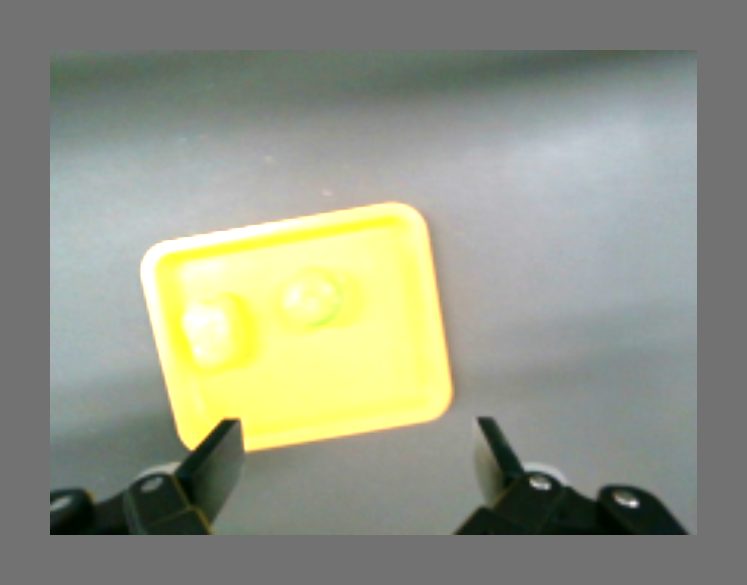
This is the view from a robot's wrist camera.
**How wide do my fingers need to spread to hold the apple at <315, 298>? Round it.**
7 centimeters.

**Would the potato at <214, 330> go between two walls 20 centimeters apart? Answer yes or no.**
Yes.

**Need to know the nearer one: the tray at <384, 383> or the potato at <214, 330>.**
The potato.

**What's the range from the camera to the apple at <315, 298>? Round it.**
42 centimeters.

